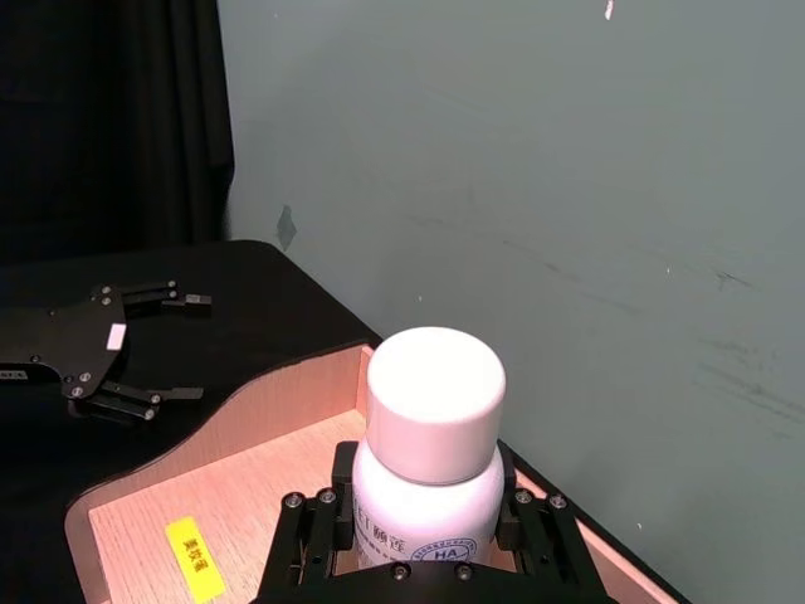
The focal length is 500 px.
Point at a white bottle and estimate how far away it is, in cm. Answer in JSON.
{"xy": [429, 464], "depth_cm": 11.6}
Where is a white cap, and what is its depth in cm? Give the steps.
Position in the image: (437, 380)
Edge pixels: (434, 483), (437, 327)
Apparent size = sqrt((437 - 434)^2 + (483 - 327)^2) = 156 px
Real size ≈ 4.0 cm
Distance = focal length * real size / apparent size = 500 * 4.0 / 156 = 12.8 cm
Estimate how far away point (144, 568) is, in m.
0.238
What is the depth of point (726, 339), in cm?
30.5
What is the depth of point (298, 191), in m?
0.743
